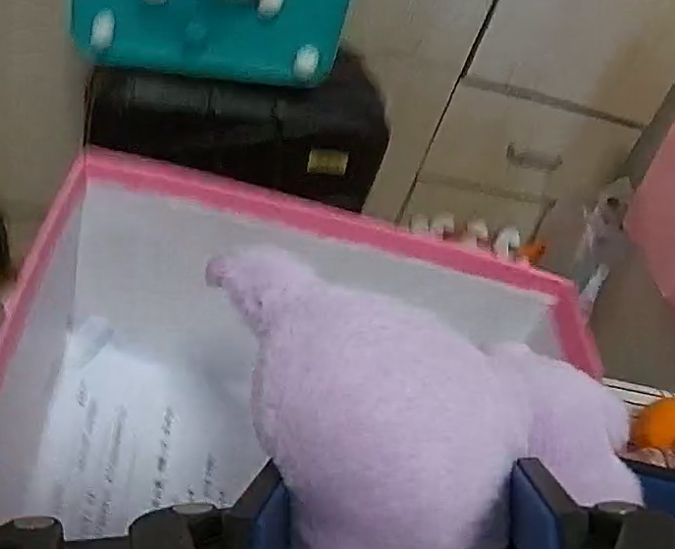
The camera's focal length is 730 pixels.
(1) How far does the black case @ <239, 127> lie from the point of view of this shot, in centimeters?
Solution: That's 79.8 centimeters.
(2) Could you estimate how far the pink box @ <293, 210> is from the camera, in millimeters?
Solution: That's 277 millimeters.
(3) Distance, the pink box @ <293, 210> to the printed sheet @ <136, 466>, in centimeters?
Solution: I'd say 12.6 centimeters.
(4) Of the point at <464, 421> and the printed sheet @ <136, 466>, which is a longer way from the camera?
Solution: The printed sheet @ <136, 466> is farther.
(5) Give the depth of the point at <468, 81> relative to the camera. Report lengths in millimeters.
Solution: Somewhere near 1050 millimeters.
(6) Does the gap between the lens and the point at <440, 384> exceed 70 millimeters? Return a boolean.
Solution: True
